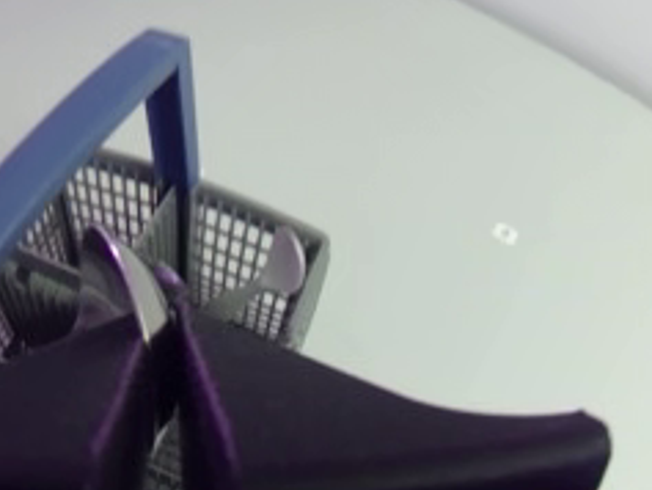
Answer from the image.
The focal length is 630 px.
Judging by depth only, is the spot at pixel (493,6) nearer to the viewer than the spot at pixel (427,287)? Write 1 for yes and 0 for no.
0
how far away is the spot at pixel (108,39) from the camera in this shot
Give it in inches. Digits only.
19.9
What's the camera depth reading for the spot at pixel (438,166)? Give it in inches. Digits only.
18.8
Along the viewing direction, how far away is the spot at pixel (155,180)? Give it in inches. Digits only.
11.0
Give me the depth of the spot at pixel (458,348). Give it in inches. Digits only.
15.3
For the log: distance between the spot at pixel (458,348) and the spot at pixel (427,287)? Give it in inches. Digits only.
1.8
